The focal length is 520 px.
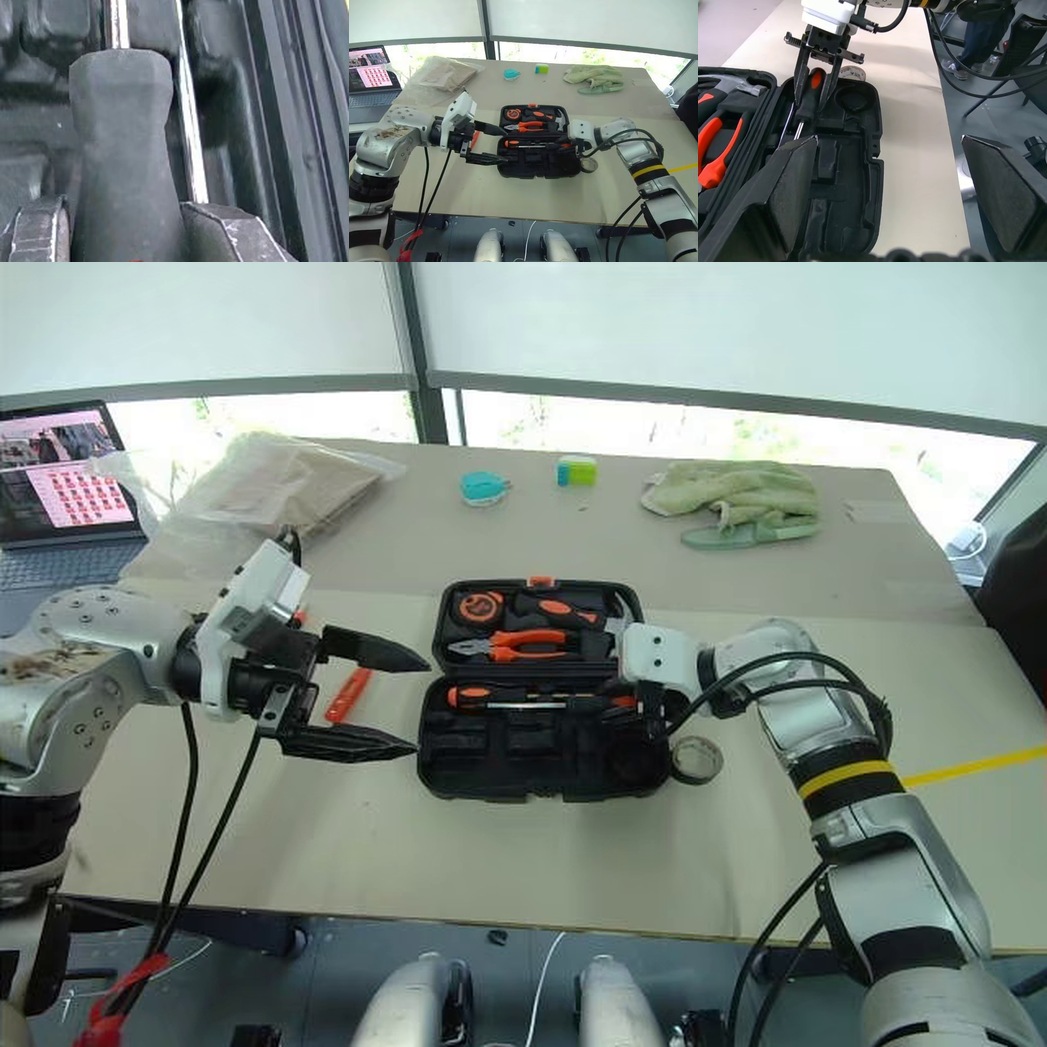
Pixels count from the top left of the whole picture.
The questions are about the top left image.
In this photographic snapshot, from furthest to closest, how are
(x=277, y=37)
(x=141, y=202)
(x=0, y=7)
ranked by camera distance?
(x=277, y=37) > (x=0, y=7) > (x=141, y=202)

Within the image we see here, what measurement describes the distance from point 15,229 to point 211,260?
32 millimetres

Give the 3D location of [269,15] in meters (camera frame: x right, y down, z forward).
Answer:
(0.023, -0.029, 0.142)

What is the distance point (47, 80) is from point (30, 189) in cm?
3.1

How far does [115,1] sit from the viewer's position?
0.130 metres

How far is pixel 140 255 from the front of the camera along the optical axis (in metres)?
0.084

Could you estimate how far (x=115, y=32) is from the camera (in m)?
0.126

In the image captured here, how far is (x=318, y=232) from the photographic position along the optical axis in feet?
0.404

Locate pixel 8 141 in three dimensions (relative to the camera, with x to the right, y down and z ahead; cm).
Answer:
(-3.9, 0.2, 12.1)

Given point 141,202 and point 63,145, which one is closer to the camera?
point 141,202

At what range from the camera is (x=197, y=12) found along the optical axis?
14.1cm

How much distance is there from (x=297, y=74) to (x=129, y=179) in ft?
0.208

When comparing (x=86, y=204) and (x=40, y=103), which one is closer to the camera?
(x=86, y=204)

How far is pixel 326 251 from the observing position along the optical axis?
0.122 m

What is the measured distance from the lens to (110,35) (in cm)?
12.6

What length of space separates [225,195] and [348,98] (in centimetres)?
4.1

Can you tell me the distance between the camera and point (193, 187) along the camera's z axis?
12.5 cm

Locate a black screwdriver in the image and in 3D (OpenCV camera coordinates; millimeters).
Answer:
(124, 243), at (-8, 19, 86)
